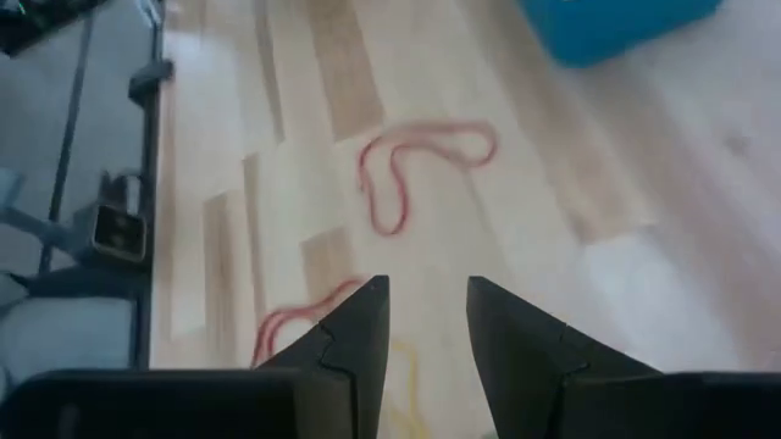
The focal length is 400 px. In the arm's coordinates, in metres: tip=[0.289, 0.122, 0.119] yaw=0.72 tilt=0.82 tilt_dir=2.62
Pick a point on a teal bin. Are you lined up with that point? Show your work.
Teal bin: at (590, 29)
Where the gripper would land if lowered straight down: (487, 343)
Gap right in the image ≈ 0.082 m
Gap up in the image ≈ 0.181 m
Image right, in the arm's axes = (cos(yaw), sin(yaw)) = (cos(0.72), sin(0.72)) = (0.752, 0.659)
Image up, in the arm's axes = (-sin(yaw), cos(yaw)) = (-0.659, 0.752)
Move = gap right · image right + gap up · image up = 0.082 · (0.752, 0.659) + 0.181 · (-0.659, 0.752) = (-0.058, 0.190) m
New position = tip + move = (0.289, 0.122) + (-0.058, 0.190) = (0.231, 0.312) m
Distance to move = √((-0.058)² + 0.190²) = 0.199 m
Lined up (within 0.02 m)? 0.199 ≥ 0.02, so no
